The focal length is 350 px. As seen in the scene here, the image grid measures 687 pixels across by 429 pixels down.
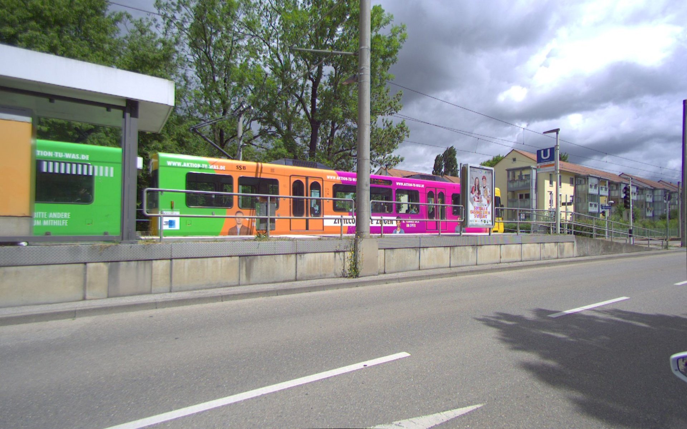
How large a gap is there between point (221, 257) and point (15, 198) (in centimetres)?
307

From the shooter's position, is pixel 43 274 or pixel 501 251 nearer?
pixel 43 274

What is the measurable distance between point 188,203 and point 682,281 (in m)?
14.1

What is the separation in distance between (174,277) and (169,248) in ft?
1.63

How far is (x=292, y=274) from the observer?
7.42 m

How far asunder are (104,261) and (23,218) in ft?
3.99

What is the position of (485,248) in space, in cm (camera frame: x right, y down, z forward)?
(435, 96, 1102)

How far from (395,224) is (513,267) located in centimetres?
640

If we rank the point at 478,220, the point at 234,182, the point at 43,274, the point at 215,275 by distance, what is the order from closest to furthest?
the point at 43,274, the point at 215,275, the point at 478,220, the point at 234,182

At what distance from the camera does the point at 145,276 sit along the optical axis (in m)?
5.92

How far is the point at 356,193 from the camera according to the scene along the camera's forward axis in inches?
329

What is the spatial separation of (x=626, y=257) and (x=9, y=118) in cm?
1872

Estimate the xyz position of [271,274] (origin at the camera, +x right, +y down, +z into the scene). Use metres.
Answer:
(-1.52, 1.12, 7.15)

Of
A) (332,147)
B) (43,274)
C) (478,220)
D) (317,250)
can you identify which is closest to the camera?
(43,274)

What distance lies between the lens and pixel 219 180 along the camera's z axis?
14387 mm

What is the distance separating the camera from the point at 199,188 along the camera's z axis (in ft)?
21.3

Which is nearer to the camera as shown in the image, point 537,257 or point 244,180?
point 537,257

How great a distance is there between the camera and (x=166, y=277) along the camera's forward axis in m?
6.08

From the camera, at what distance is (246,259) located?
22.6 ft

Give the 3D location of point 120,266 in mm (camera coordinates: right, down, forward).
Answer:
(-3661, 764, 5727)

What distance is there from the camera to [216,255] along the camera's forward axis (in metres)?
6.53

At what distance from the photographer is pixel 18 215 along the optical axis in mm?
5191

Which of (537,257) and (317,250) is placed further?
(537,257)
